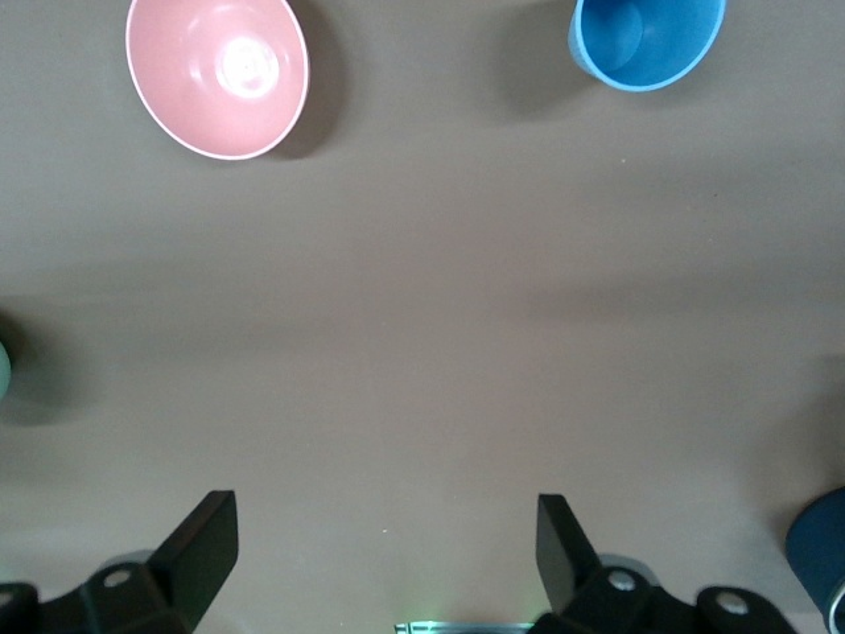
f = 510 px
Forward distance along the gripper's pointing direction, fingertips to the bowl located at (218, 66)?
(1) 145 millimeters (2) 76 millimeters (3) 278 millimeters (4) 532 millimeters
3
Which way should the end effector shift to line up with the bowl located at (218, 66), left or right?
(1) left (2) right
1
